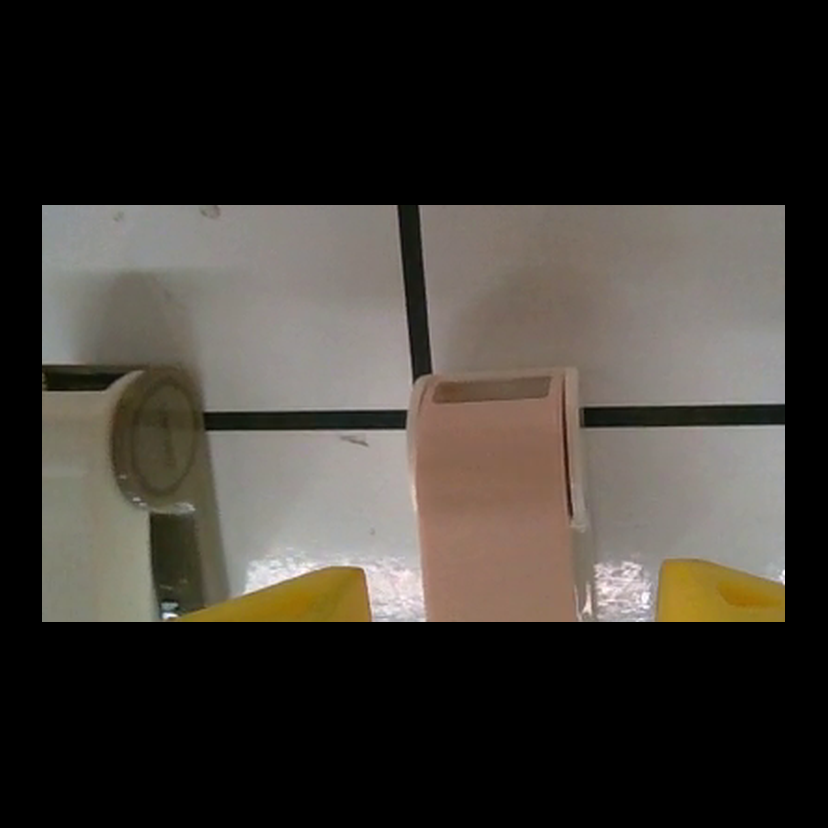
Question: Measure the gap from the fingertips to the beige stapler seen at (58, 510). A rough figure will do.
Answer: Something like 3 inches.

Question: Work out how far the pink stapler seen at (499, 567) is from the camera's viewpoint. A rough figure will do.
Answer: 4 inches.

